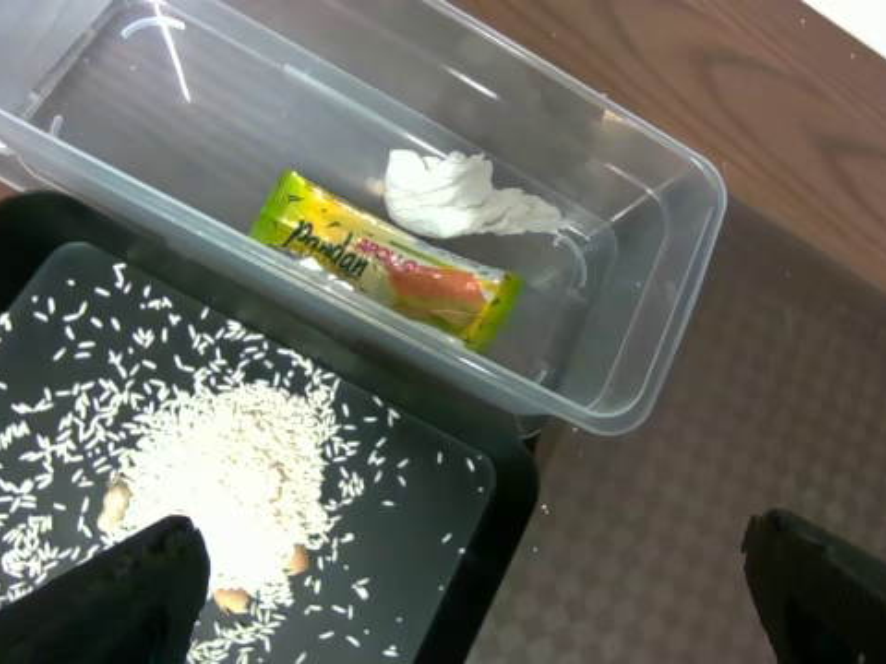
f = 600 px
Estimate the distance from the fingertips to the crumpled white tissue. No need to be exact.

about 23 cm

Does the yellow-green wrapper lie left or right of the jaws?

left

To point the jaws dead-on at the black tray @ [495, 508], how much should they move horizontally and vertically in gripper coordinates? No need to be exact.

right 1 cm and down 15 cm

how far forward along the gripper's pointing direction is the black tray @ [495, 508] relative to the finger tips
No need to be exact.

about 17 cm

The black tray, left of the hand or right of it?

right

